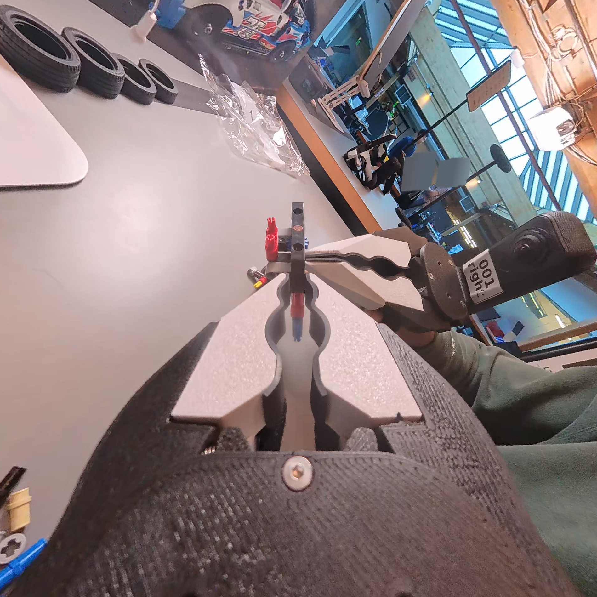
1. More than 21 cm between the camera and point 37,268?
No.
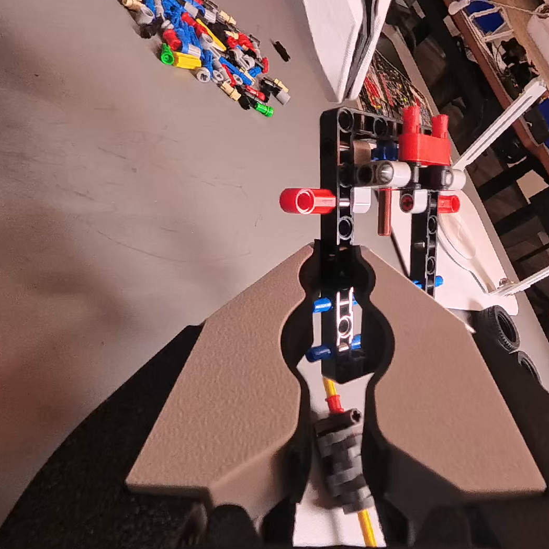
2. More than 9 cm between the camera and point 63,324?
Yes.
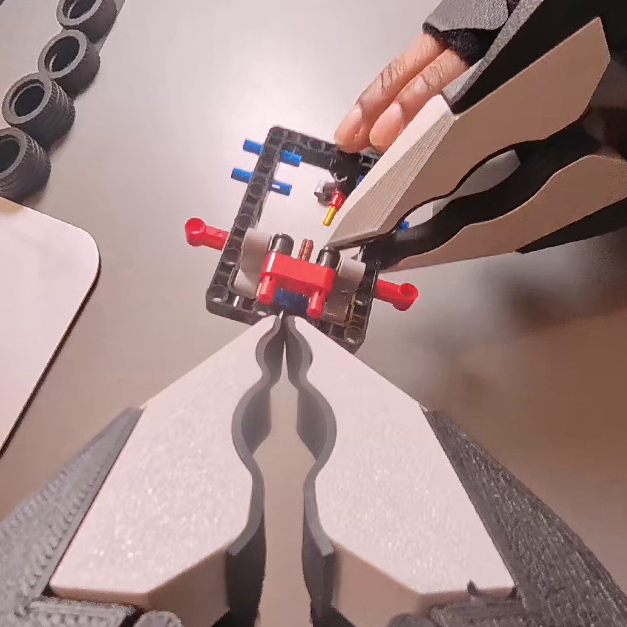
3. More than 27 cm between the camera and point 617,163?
No.
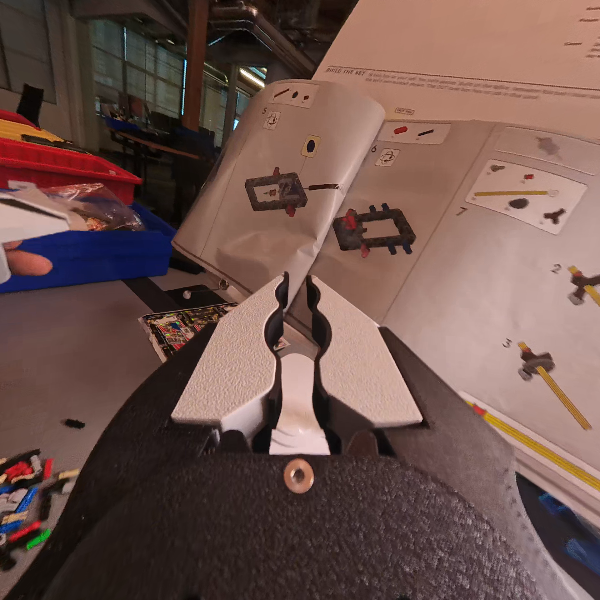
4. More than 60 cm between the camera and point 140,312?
No.
